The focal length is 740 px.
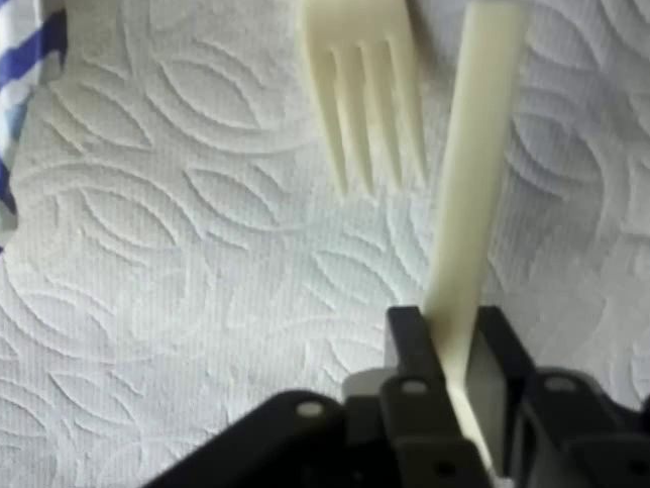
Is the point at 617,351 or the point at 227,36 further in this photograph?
the point at 617,351

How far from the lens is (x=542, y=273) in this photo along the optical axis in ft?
0.617

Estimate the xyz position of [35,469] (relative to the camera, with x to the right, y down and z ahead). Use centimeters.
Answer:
(-8.7, 6.8, 21.8)

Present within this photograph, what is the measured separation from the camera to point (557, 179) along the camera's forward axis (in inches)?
7.06

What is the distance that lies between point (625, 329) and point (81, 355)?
0.146 metres

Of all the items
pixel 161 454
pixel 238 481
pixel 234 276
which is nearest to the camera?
pixel 238 481

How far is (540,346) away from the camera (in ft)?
0.642

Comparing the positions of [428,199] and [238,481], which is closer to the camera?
[238,481]

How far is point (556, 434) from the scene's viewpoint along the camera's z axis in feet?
0.373

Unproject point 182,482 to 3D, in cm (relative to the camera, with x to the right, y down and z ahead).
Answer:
(-2.0, 3.3, 10.1)

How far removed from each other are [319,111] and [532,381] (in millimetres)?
77

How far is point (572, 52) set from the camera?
0.169 metres

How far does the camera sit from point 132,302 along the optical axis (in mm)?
196

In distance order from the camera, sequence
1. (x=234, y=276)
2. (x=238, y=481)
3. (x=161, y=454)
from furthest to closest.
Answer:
(x=161, y=454), (x=234, y=276), (x=238, y=481)

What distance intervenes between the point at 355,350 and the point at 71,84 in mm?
98

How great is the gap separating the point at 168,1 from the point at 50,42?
0.040 m

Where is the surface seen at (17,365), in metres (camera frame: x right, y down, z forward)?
(-0.086, 0.034, 0.204)

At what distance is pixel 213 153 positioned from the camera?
18.0 cm

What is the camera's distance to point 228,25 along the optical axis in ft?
0.556

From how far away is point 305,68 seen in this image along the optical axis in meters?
0.169

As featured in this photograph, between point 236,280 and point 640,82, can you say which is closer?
point 640,82

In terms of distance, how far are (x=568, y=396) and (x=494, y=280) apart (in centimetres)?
6.6

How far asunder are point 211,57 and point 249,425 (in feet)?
0.303
